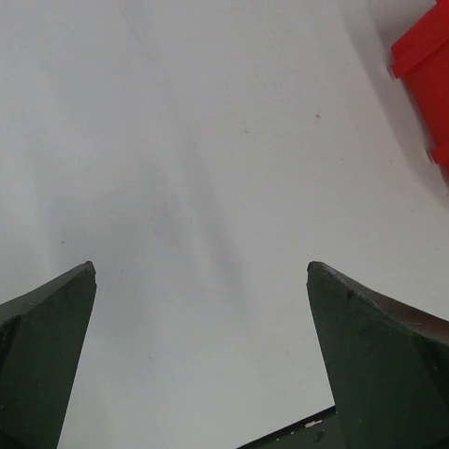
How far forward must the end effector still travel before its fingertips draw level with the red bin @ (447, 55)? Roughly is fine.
21 cm in the pointing direction.
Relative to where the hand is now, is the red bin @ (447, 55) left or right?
Right, judging by the image.
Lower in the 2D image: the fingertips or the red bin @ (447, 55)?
In the 2D image, the fingertips appear lower than the red bin @ (447, 55).
